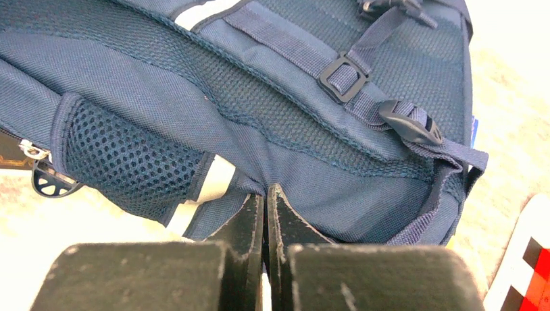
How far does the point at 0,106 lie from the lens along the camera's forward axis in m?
0.133

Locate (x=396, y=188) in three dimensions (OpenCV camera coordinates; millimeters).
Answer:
(66, 18, 160)

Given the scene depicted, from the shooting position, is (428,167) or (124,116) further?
(428,167)

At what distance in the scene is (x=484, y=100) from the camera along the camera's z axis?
42.2 centimetres

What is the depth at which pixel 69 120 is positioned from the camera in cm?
12.9

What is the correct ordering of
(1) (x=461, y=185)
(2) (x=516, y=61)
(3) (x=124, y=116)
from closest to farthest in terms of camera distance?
(3) (x=124, y=116) < (1) (x=461, y=185) < (2) (x=516, y=61)

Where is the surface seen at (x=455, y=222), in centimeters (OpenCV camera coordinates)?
(9.6, 3.6, 15.5)

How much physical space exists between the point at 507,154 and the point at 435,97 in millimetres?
291

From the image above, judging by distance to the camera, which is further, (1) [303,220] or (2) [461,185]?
(2) [461,185]

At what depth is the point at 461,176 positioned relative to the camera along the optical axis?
0.160 meters

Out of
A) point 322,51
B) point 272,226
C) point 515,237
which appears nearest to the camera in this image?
point 272,226

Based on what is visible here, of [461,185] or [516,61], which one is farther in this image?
[516,61]

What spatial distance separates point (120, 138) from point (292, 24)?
13.3 centimetres

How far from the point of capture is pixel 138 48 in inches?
6.16

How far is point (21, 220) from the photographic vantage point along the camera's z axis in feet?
0.776

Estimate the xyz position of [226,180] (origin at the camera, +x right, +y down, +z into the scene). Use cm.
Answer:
(-2.1, 1.1, 12.8)

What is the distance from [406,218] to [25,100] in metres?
0.195

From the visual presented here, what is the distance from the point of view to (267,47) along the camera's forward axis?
7.10 inches

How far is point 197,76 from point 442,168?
0.468 feet

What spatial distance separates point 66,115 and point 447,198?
18.9 cm

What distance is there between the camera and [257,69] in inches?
6.64

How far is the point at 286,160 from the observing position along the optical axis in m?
0.159

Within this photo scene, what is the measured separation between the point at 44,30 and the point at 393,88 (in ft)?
0.671
